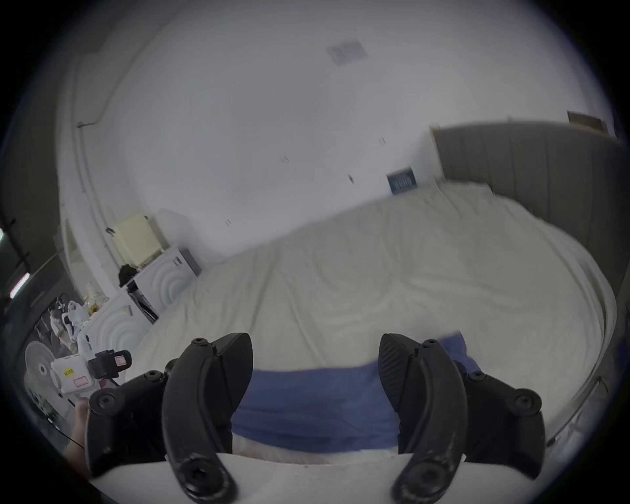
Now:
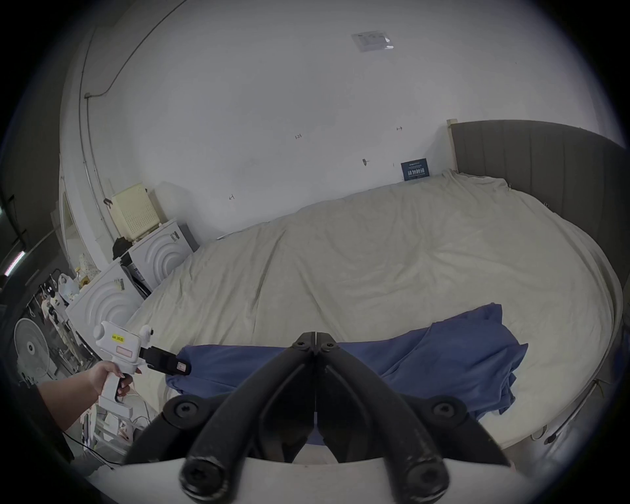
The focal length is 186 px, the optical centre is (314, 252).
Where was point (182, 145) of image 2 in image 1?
[176, 174]
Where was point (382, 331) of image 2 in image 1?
[355, 357]
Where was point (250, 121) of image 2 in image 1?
[238, 148]
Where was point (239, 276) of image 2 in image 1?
[237, 304]
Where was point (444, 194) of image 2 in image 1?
[427, 208]
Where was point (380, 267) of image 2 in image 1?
[359, 295]
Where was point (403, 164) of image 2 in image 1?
[388, 176]
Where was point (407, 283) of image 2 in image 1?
[381, 311]
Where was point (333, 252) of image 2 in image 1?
[319, 279]
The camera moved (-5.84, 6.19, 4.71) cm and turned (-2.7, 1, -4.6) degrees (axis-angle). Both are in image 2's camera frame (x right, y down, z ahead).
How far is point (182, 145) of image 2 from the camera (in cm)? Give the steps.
Same point in image 1: (176, 174)
Lens distortion: too large to triangulate
Estimated depth ≈ 110.2 cm
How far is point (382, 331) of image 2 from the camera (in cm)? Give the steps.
Same point in image 1: (355, 357)
Lens distortion: too large to triangulate
Estimated depth ≈ 29.2 cm
